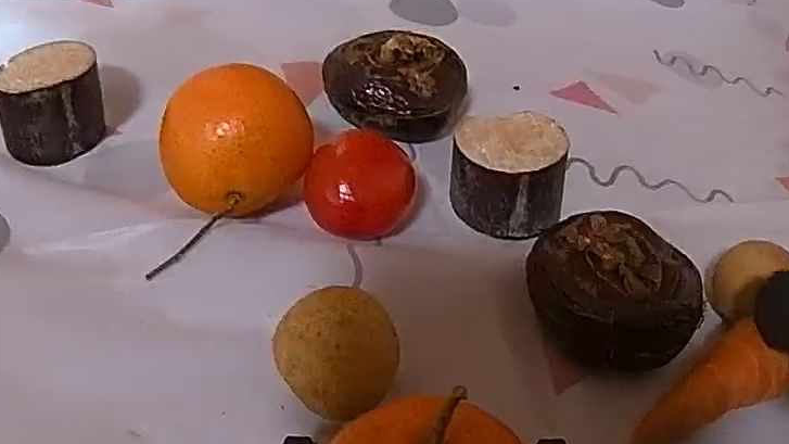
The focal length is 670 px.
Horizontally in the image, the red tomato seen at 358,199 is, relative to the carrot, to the left.
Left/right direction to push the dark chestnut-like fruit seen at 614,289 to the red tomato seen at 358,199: left.
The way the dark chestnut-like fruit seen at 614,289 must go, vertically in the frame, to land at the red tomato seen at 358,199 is up.
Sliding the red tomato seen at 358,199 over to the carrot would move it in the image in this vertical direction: down.
